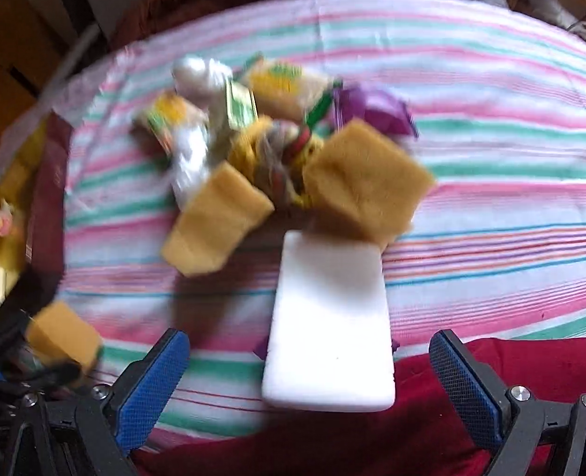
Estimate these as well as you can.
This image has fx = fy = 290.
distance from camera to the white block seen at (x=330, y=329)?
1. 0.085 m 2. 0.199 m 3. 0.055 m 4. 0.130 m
4
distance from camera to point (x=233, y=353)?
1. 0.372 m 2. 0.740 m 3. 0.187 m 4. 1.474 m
3
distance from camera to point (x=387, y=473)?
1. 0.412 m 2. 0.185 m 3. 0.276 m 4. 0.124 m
4
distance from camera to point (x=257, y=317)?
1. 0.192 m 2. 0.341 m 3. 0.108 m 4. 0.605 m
1
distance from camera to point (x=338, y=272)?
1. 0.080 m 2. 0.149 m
2
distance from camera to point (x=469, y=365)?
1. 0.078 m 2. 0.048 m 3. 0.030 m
1
